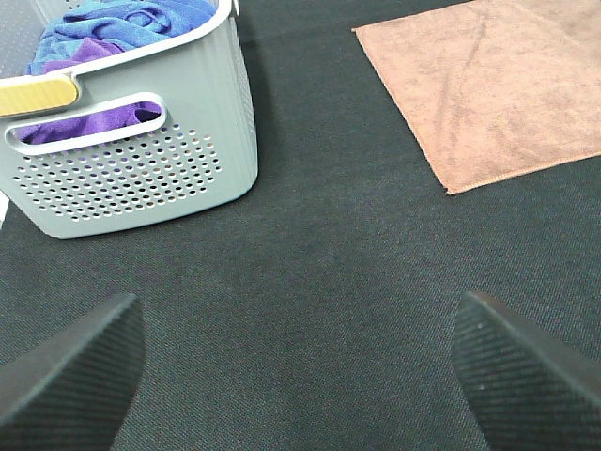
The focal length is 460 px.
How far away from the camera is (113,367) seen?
0.10m

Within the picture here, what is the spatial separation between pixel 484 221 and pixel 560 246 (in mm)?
65

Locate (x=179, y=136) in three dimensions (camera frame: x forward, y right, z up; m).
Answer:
(0.396, -0.101, 0.058)

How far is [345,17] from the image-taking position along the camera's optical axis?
68.1 centimetres

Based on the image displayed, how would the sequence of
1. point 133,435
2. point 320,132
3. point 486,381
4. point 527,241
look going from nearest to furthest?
1. point 486,381
2. point 133,435
3. point 527,241
4. point 320,132

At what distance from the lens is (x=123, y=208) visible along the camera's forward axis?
1.448ft

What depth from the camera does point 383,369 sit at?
35.8 centimetres

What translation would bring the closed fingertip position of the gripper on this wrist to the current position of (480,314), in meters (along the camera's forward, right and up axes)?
(-0.014, 0.041, 0.007)

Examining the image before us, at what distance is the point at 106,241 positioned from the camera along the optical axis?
0.47 meters

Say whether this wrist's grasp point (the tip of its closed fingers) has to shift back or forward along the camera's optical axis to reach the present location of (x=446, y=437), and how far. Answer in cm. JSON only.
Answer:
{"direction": "forward", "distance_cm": 20.4}

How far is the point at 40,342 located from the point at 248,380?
7.46 inches

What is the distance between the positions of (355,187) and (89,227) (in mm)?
266

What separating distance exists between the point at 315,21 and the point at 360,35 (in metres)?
0.08

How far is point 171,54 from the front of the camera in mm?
334

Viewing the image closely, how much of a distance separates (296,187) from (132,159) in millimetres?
165

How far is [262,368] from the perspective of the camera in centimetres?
36.9

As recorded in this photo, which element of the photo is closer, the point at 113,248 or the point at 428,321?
the point at 428,321

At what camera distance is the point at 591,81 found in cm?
53.4

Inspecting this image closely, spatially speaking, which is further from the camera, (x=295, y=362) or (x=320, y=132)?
(x=320, y=132)

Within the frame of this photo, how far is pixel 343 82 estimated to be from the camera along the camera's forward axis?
58.7 cm

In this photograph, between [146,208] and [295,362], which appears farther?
[146,208]

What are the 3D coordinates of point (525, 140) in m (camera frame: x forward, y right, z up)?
(0.488, 0.237, 0.067)

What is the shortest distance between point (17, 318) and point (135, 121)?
209 mm

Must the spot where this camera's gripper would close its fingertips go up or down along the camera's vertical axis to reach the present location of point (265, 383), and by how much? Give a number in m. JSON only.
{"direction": "down", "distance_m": 0.107}

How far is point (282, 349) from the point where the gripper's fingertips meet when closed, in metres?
0.27

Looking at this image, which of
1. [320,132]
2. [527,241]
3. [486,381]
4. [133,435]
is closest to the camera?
[486,381]

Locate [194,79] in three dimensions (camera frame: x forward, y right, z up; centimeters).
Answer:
(35.8, -8.0, 9.6)
